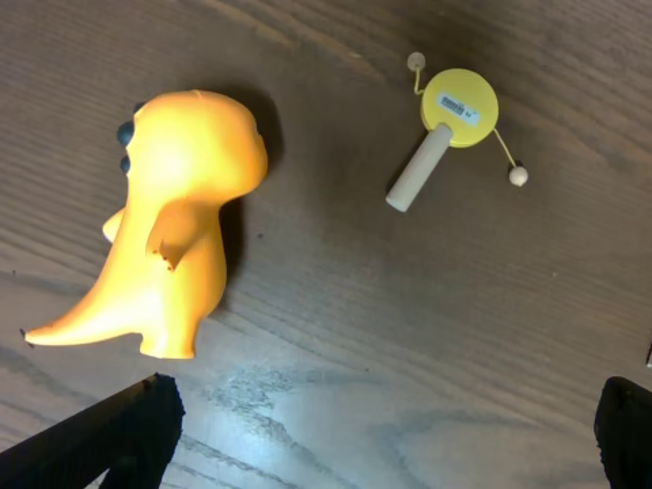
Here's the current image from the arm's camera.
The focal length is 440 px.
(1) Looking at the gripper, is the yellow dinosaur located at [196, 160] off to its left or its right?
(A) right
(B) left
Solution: B
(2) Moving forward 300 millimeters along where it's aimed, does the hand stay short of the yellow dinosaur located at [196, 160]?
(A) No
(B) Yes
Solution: A
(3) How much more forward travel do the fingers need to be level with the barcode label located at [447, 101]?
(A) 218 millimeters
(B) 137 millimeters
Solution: A
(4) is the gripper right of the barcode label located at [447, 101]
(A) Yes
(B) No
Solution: B
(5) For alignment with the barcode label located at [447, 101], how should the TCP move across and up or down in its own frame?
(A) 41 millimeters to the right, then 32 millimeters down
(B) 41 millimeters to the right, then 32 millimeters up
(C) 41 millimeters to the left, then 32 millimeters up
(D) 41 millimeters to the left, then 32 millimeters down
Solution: B
